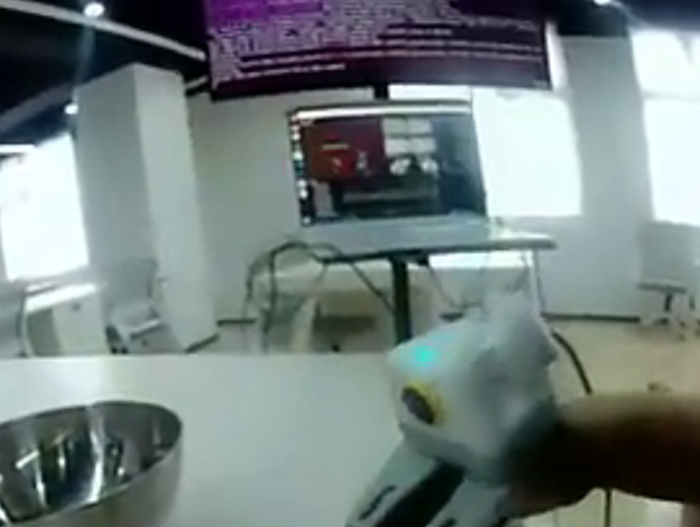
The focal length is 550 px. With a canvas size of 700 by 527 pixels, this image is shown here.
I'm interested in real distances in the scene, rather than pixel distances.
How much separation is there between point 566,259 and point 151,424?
4231 mm

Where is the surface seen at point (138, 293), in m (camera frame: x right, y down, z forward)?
(-1.596, 0.180, 3.961)

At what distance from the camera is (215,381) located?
2.490ft

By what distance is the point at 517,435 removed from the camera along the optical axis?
9.90 inches

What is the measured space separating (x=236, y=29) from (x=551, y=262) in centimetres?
373.8

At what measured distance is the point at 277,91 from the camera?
0.934 meters

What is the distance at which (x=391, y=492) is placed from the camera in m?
0.282

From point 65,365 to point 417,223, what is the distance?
2.370ft

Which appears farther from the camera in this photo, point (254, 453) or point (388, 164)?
point (388, 164)

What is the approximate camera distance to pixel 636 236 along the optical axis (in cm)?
399.3

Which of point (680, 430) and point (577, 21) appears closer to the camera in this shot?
point (680, 430)

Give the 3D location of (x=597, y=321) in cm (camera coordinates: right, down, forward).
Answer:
(202.5, 36.2, 415.7)

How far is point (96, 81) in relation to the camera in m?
4.149

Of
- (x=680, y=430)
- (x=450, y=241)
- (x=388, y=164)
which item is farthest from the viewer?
(x=388, y=164)

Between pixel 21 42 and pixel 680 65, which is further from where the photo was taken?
pixel 680 65

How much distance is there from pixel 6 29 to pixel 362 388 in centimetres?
390.5

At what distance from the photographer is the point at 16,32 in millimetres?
3211

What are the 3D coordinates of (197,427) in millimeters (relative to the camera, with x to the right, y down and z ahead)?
(-169, 179, 571)

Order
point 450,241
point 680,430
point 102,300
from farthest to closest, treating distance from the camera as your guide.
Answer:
point 102,300 > point 450,241 > point 680,430

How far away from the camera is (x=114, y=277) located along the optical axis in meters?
3.914

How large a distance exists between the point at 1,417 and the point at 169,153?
3923 millimetres

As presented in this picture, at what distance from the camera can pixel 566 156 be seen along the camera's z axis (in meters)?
4.086

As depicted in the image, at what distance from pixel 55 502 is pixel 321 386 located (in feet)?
1.325
